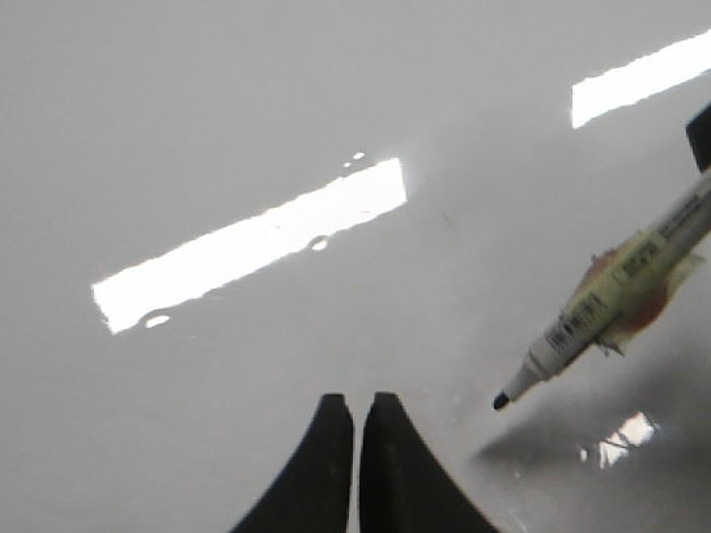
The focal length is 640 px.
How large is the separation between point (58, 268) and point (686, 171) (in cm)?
32.9

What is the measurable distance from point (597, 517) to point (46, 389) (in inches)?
8.40

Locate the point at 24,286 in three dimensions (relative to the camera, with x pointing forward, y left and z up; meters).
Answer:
(0.243, 0.124, -0.008)

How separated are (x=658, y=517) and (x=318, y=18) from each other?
0.945 feet

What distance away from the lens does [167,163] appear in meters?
0.283

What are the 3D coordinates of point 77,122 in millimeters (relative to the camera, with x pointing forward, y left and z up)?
(281, 120, 63)

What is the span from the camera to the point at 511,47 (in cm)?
38.0

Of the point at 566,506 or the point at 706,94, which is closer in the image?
the point at 566,506

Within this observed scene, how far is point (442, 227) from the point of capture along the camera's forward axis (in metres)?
0.305

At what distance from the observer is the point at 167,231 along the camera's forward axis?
0.268 m

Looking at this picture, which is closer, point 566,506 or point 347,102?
point 566,506

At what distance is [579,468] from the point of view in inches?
10.45

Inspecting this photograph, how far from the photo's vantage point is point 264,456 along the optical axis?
0.237 metres

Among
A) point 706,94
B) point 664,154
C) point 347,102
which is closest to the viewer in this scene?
point 347,102

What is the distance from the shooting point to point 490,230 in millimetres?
312

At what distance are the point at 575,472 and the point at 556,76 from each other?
22.7cm

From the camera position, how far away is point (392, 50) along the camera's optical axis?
353mm

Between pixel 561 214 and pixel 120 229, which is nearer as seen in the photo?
pixel 120 229

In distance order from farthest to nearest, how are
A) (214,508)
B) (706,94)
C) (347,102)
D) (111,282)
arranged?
1. (706,94)
2. (347,102)
3. (111,282)
4. (214,508)

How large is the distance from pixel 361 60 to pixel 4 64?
16.9 cm

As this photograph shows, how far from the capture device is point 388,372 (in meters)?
0.264

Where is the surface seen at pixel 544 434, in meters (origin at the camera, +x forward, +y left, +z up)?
(0.269, -0.078, -0.069)

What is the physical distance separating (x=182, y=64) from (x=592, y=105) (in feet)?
0.754
